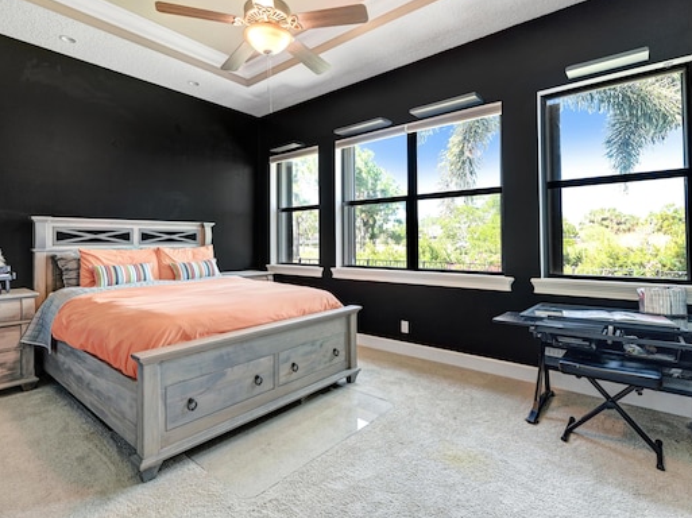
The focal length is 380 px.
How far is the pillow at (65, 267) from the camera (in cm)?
343.0
